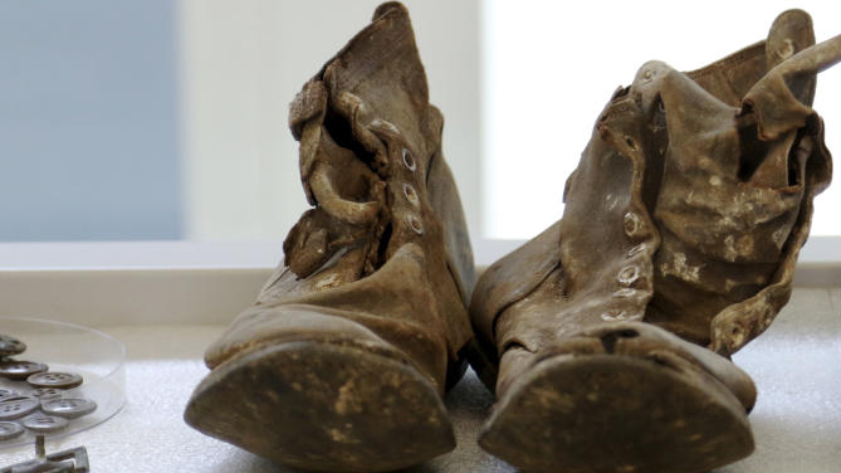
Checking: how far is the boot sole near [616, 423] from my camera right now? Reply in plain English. Relative to the camera, the boot sole near [616, 423] sits at a depth of 90.1 centimeters.
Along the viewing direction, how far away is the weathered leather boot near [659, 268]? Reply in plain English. As far as I can tell, the weathered leather boot near [659, 268] is 102.0 centimeters from the camera.
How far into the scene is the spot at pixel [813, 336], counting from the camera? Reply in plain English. The distance from the camera to the spot at pixel [813, 336] comes out to 121.9 centimeters.
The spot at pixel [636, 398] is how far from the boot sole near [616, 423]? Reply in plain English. The segment joining the boot sole near [616, 423] and the spot at pixel [636, 398] has a length of 1.6 centimeters.
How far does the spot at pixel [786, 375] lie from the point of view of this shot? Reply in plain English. The distance from the camera to the spot at pixel [786, 375] comes out to 114.8 centimeters.
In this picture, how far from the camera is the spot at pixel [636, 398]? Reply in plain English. Relative to the camera, the spot at pixel [636, 398] sits at a depth of 88.9 centimeters.
